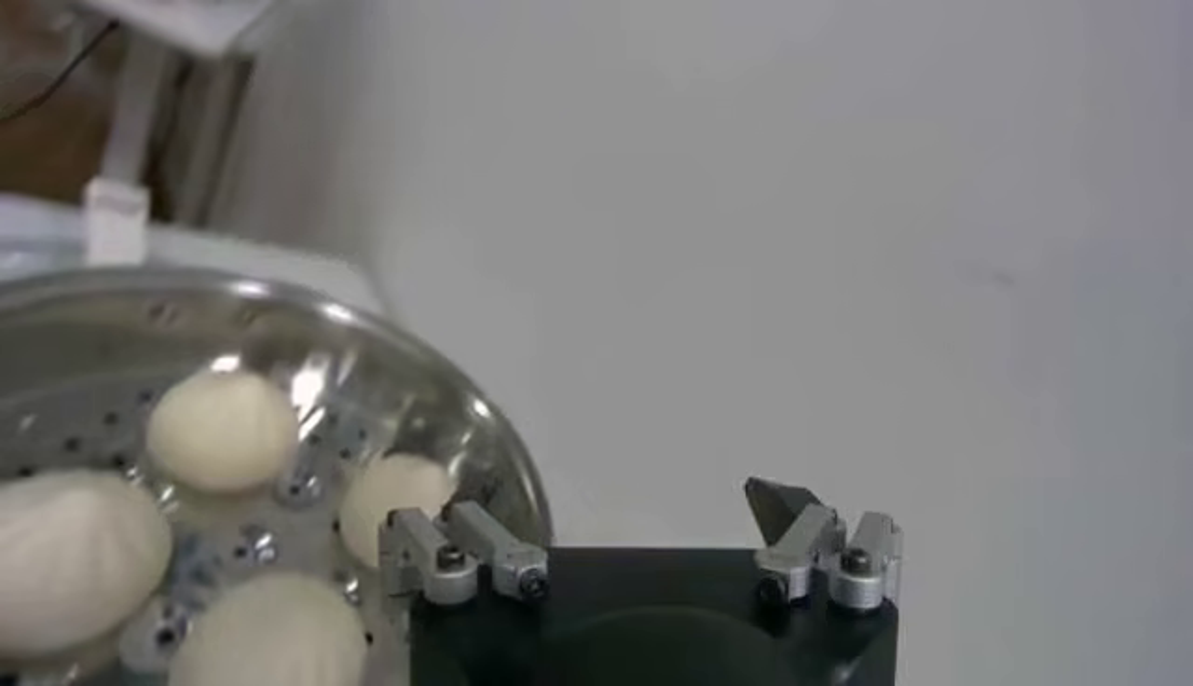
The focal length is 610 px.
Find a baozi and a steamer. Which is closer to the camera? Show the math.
Baozi: pixel (220, 427), depth ≈ 33.4 cm
Steamer: pixel (383, 353), depth ≈ 42.4 cm
Depths: 33.4 < 42.4
Closer: baozi
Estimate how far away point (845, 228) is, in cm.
40.2
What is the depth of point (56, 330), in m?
0.320
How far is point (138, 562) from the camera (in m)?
0.285
